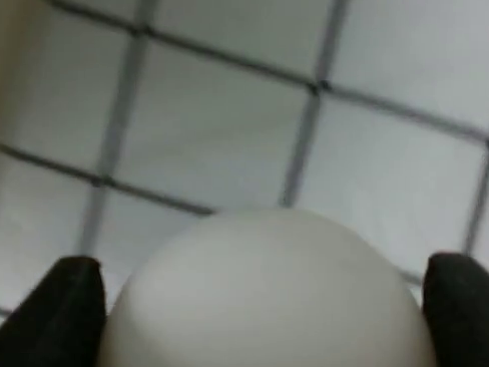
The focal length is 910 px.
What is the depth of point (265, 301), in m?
0.098
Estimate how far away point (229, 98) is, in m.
0.236
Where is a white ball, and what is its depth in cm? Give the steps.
Pixel: (268, 339)
Endpoints: (107, 321), (424, 321)
Span in the image = 424 - 107 = 317 px
True span ≈ 3.6 cm
Distance = focal length × true span / span in the image = 910 × 3.6 / 317 = 10.3 cm
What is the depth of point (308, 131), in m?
0.236
